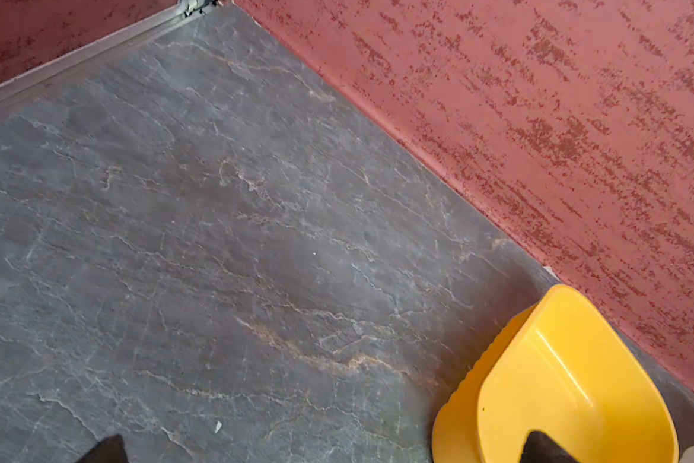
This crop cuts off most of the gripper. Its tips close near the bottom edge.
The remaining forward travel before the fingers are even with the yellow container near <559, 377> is 24 centimeters.
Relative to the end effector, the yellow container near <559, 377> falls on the right.
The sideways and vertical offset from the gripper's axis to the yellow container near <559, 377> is 25 centimeters to the right and 23 centimeters down.
